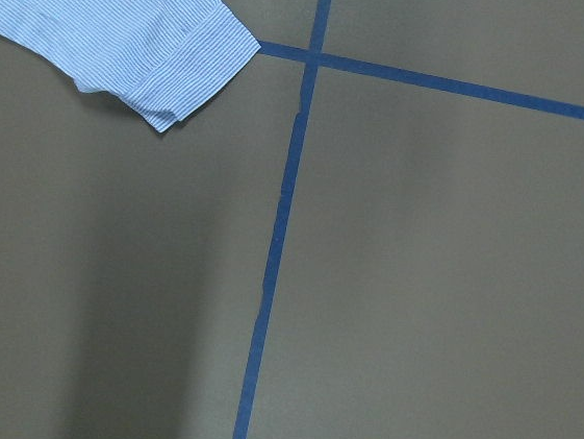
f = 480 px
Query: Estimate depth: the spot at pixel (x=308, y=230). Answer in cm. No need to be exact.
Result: 36 cm
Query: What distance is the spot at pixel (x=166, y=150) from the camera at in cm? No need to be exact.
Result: 36 cm
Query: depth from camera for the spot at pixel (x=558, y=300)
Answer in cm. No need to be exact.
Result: 37 cm
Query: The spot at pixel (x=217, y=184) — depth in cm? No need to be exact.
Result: 36 cm
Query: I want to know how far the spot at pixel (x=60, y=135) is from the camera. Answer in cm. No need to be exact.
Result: 36 cm
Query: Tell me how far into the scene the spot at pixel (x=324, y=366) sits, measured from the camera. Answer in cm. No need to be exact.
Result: 36 cm
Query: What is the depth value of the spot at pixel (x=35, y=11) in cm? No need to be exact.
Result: 36 cm
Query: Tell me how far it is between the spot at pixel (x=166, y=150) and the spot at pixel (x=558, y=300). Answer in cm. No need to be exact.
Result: 32 cm
